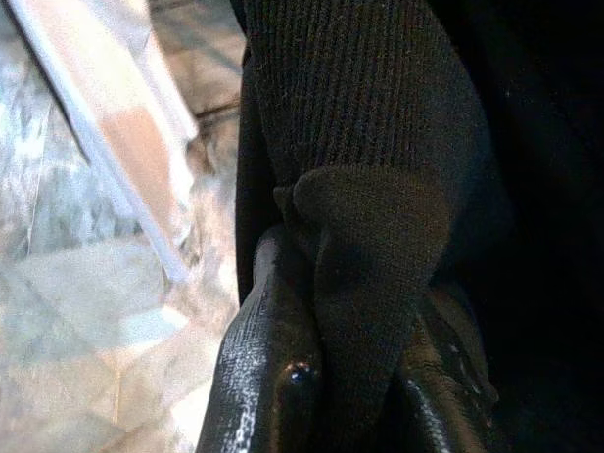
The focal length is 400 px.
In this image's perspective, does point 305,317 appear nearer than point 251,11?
Yes

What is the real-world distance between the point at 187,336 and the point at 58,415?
28.2cm

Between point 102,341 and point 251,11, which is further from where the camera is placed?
point 102,341

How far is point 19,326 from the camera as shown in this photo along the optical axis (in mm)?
877

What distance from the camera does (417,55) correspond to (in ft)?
0.244

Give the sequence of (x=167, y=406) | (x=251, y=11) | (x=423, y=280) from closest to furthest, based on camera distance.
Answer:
1. (x=423, y=280)
2. (x=251, y=11)
3. (x=167, y=406)

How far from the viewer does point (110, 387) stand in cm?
80.7

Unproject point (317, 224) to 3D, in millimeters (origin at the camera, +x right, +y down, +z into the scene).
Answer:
(3, 0, 66)

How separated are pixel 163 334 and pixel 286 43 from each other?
0.888 metres

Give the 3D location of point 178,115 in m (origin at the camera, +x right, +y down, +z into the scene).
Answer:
(-0.235, -0.211, 0.757)

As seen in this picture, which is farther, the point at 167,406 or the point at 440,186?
the point at 167,406

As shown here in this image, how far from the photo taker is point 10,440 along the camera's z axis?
75.8 cm

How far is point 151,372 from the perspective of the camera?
82.2 cm

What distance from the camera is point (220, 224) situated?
3.344 ft

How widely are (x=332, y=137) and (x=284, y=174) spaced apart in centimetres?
1.3

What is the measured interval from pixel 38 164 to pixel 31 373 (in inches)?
24.42

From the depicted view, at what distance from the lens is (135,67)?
0.575m

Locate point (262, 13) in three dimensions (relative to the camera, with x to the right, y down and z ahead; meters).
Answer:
(-0.008, -0.043, 0.080)

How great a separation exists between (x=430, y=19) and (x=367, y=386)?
0.224 feet

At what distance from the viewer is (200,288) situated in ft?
3.023

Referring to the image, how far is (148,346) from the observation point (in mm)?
850

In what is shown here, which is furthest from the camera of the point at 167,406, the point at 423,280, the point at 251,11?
the point at 167,406

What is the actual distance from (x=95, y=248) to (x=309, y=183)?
1.058 metres
